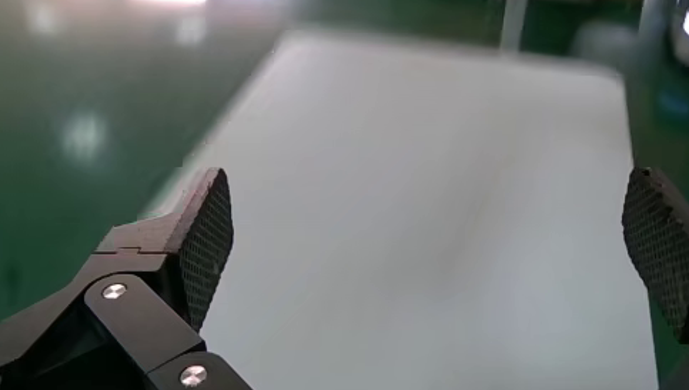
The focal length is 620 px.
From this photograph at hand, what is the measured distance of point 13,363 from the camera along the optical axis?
0.317 feet

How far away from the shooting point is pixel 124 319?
0.10 meters

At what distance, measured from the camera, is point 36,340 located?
0.331ft

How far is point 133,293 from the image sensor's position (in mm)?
108

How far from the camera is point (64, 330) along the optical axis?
4.23 inches
